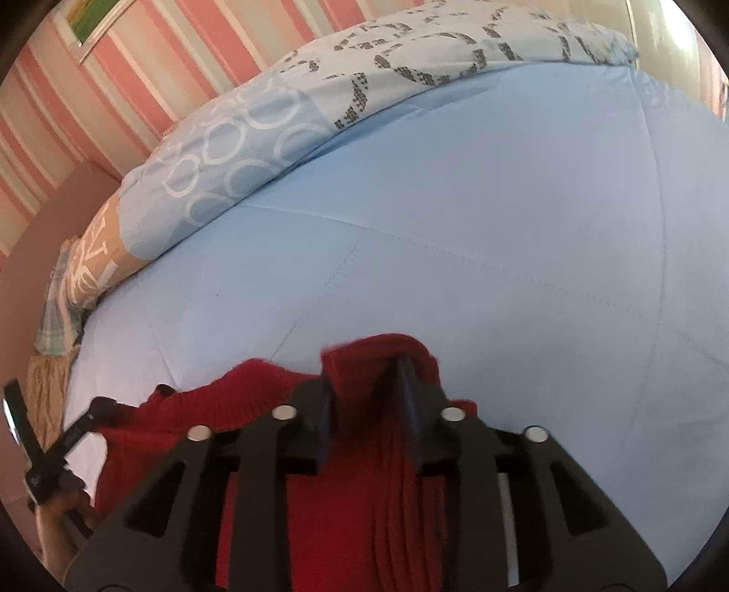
Q: How far does the surface at (379,481) lie from the point of view of this shot? Use a full sentence.
A: From the lens, the surface at (379,481) is about 12 centimetres away.
Q: What's the distance from my viewpoint to the surface at (542,325)? Use a full sentence.
A: The camera is separated from the surface at (542,325) by 15 centimetres.
Q: distance the surface at (542,325) and the surface at (313,84)
Use a full sentence.
A: Measured point to point, the surface at (542,325) and the surface at (313,84) are 42 centimetres apart.
Q: Work out how far the surface at (533,201) is from the surface at (379,481). Use a full sentence.
A: distance from the surface at (533,201) to the surface at (379,481) is roughly 23 centimetres
Q: Is the surface at (381,117) at less than 55 centimetres from the camera?
A: Yes.
